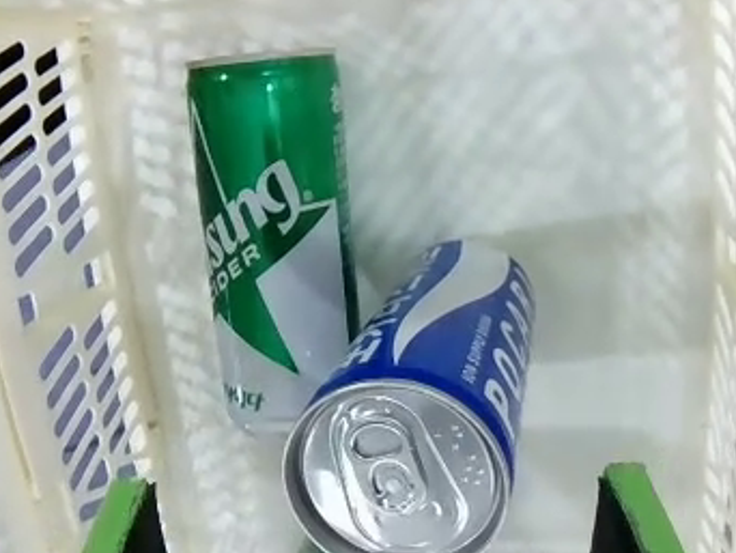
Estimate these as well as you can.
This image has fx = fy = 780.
Q: In the actual world, the surface at (16, 280) is how far from the surface at (517, 362), in mm? Number only.
A: 167
Q: Determine the distance from the surface at (463, 263) to the surface at (541, 407). (in mm) Number only.
A: 83
Q: Please identify which of the surface at (517, 362) and the surface at (16, 280) is nearest the camera.
A: surface at (517, 362)
Q: distance from camera to the surface at (519, 112), in mm? Number only.
A: 266
